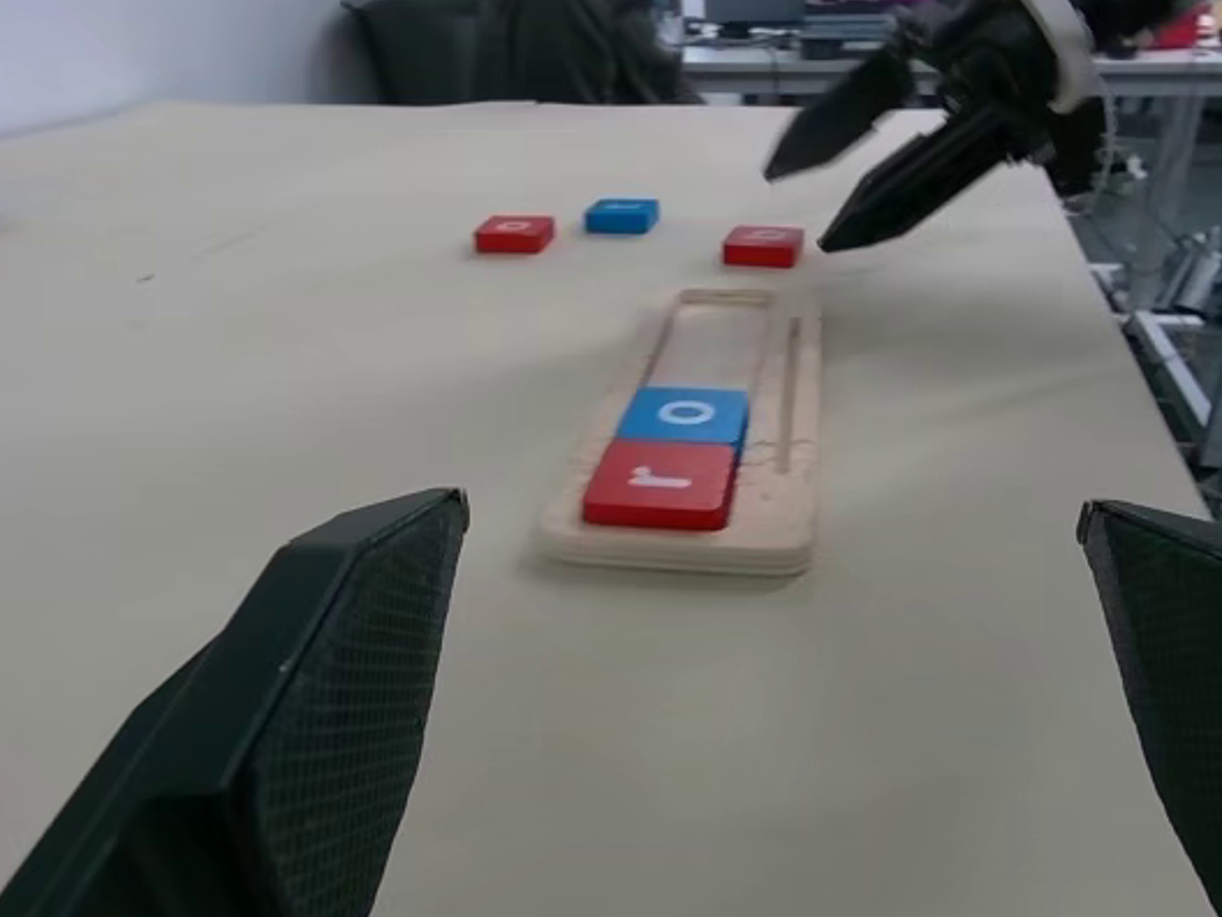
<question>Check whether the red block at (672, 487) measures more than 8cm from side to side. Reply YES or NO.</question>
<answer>NO</answer>
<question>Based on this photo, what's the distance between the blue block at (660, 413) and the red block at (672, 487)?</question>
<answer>~3.7cm</answer>
